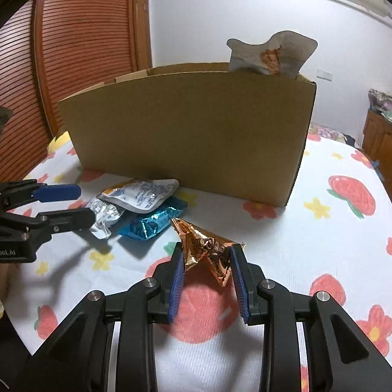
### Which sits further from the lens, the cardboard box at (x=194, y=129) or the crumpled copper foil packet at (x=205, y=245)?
cardboard box

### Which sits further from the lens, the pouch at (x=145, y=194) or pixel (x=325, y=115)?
pixel (x=325, y=115)

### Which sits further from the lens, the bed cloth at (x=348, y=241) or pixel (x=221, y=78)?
bed cloth at (x=348, y=241)

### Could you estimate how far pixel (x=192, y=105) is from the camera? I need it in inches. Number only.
5

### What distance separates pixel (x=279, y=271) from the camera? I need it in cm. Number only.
12

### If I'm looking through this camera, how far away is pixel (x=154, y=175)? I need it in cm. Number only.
21

